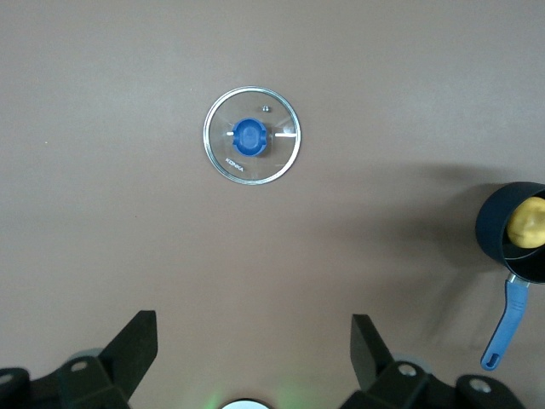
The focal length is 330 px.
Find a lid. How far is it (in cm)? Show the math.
Pixel: (253, 136)
Edges: (203, 135), (300, 135)
Apparent size = 300 − 203 = 97 px
Real size ≈ 17.2 cm
Depth = focal length × real size / apparent size = 330 × 17.2 / 97 = 58.5 cm
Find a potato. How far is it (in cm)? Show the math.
Pixel: (528, 221)
Edges: (525, 200), (525, 248)
Apparent size = 248 − 200 = 48 px
Real size ≈ 8.5 cm
Depth = focal length × real size / apparent size = 330 × 8.5 / 48 = 58.4 cm
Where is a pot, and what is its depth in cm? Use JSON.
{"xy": [492, 227], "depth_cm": 57.0}
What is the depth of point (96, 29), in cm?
55.9
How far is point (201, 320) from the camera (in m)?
0.68
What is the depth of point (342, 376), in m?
0.70
